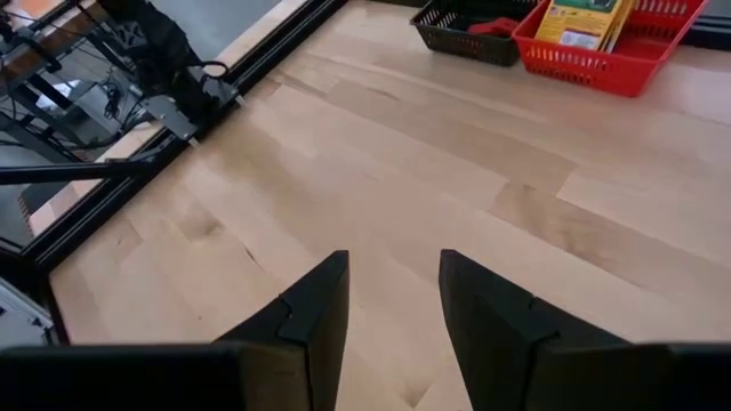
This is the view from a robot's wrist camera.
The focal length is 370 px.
**Question:** In the approach direction, what's the distance between the fingertips and the red tray at 620,72 in cm? Answer in JSON.
**Answer:** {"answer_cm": 30.5}

**Question:** You're trying to reach the red tray at 620,72. Move left or right? Answer in JSON.
**Answer:** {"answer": "right"}

**Question:** in gripper-cam coordinates, is the red tray at 620,72 an up move or a down move? Answer in JSON.
**Answer:** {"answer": "up"}

